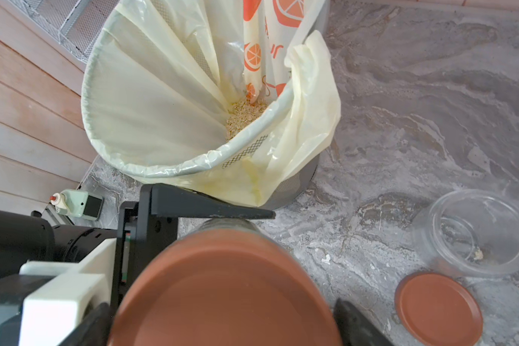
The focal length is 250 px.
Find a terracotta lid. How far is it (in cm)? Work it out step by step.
Pixel: (438, 311)
Edge pixels: (417, 338), (460, 285)
Span in the image = sqrt((460 - 417)**2 + (338 - 285)**2) = 68 px
Actual span ~ 8.1 cm
Depth = focal length * actual span / span in the image = 250 * 8.1 / 68 = 29.8 cm
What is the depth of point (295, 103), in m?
0.172
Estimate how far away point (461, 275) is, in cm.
32.7
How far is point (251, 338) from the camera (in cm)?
7.8
